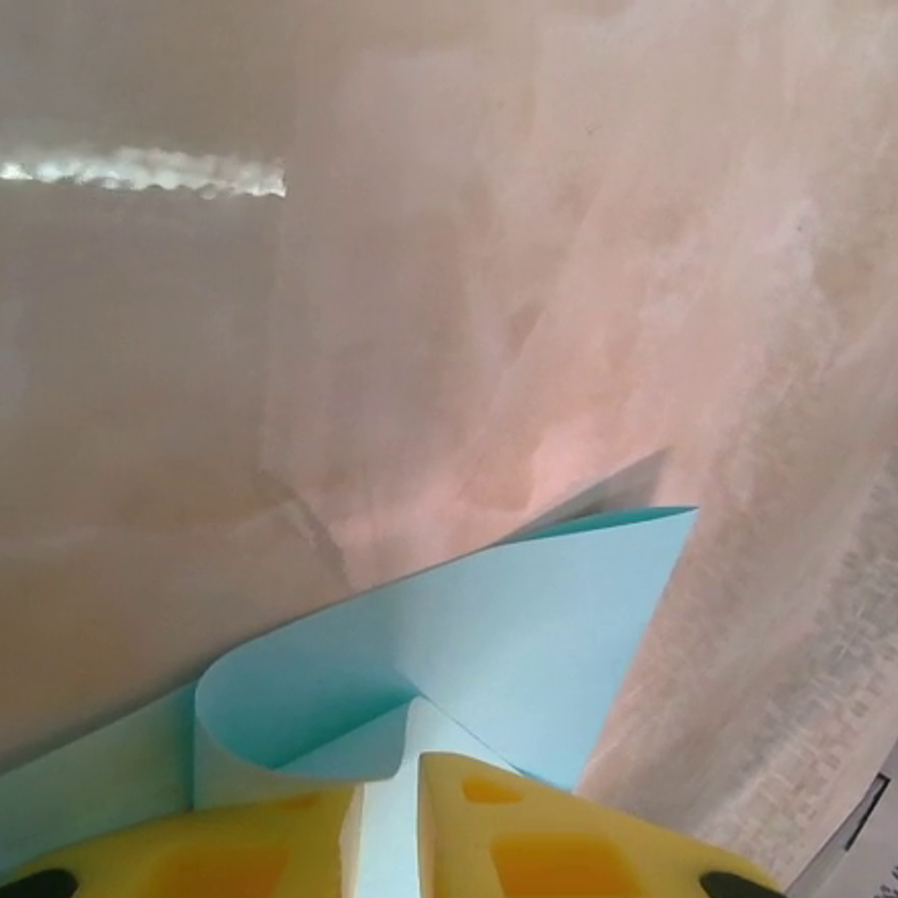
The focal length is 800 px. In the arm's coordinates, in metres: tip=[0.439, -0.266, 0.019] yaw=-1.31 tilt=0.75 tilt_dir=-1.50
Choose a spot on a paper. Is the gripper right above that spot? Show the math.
Paper: pixel (487, 656)
Going straight down, the gripper lands at: (384, 788)
Offset right in the image ≈ 0.018 m
Offset up in the image ≈ 0.008 m
Image right, in the arm's axes = (cos(yaw), sin(yaw)) = (cos(-1.31), sin(-1.31)) = (0.258, -0.966)
Image up, in the arm's axes = (-sin(yaw), cos(yaw)) = (0.966, 0.258)
Move = offset right × image right + offset up × image up = 0.018 × (0.258, -0.966) + 0.008 × (0.966, 0.258) = (0.012, -0.015) m
New position = tip + move = (0.439, -0.266) + (0.012, -0.015) = (0.451, -0.281) m
Distance to move = √(0.012² + (-0.015)²) = 0.019 m
Lined up (within 0.02 m)? 0.019 < 0.02, so yes
